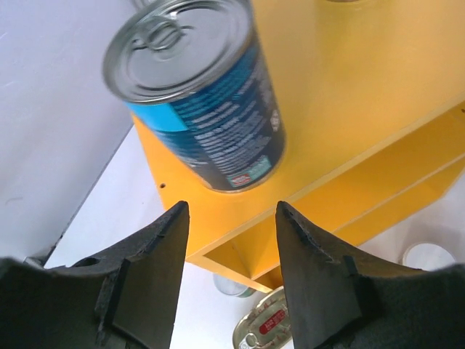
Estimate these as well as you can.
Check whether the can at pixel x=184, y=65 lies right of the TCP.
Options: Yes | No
No
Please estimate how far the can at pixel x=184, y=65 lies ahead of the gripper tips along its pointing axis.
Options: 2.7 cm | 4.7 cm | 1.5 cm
4.7 cm
